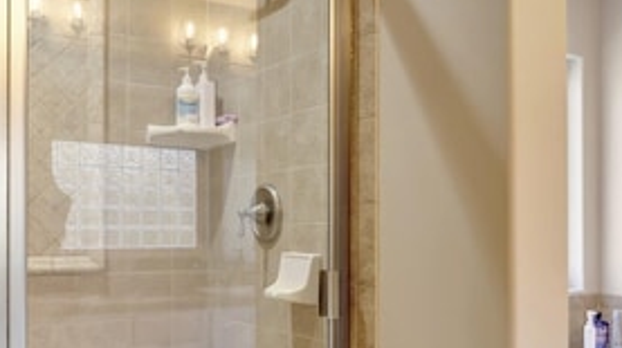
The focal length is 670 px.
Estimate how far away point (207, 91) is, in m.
1.901
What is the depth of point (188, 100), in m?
1.892
